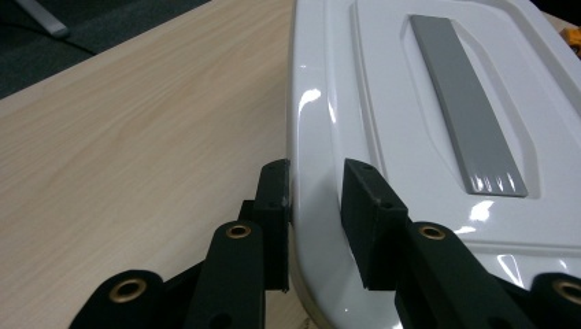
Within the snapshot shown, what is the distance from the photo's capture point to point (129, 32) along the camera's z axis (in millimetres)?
1384

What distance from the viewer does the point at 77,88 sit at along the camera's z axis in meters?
0.30

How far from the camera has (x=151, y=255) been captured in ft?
0.72

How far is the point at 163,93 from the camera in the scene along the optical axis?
12.12 inches

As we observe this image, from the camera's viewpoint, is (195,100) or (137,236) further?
(195,100)

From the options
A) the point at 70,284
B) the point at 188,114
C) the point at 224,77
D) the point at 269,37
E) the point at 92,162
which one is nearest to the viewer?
the point at 70,284

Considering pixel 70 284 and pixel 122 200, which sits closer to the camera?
pixel 70 284

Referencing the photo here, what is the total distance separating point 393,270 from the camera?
76 millimetres

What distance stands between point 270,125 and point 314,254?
0.22m

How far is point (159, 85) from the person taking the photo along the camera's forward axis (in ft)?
1.03

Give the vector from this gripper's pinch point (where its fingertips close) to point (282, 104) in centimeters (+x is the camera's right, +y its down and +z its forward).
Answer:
(-1.7, -6.9, 20.4)

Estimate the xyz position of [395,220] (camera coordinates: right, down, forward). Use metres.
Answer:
(0.026, 0.014, 0.072)

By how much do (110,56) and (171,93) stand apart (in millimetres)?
93

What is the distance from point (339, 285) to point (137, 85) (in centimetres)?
30.6

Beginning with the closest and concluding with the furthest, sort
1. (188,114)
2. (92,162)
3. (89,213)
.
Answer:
(89,213) < (92,162) < (188,114)

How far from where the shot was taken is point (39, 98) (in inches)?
11.36

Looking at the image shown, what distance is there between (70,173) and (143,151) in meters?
0.06

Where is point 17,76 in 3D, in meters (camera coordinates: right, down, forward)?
(-1.079, -0.349, 1.169)

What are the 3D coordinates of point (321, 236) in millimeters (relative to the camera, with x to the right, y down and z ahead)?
(10, 24, 97)

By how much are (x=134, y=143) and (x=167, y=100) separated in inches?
2.30

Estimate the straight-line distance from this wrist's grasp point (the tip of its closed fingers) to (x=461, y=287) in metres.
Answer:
0.07

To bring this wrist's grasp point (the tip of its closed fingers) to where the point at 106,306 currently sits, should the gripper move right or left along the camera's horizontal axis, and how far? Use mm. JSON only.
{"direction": "left", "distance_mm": 43}

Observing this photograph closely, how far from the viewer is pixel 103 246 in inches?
8.63

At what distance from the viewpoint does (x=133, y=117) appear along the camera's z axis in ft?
0.94

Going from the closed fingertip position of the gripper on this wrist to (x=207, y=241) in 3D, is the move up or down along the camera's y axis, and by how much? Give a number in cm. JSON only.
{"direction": "down", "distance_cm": 5.3}

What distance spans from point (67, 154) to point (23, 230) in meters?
0.07
